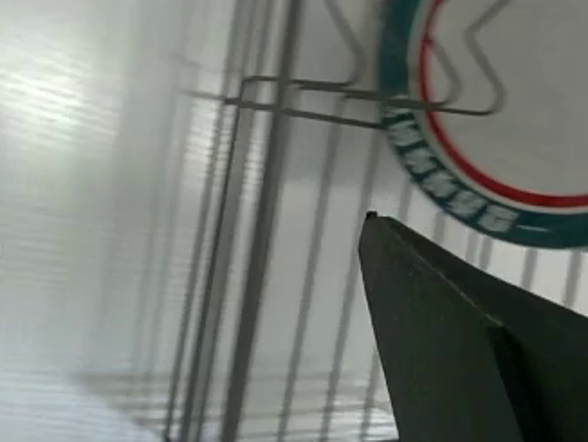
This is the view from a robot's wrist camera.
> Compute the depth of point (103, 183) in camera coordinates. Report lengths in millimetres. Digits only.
342
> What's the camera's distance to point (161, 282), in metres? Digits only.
0.372
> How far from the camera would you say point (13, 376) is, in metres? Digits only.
0.338
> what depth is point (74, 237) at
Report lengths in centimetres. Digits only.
34.1
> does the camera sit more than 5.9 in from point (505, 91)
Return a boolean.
true
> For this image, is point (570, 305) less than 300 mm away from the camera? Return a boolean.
false
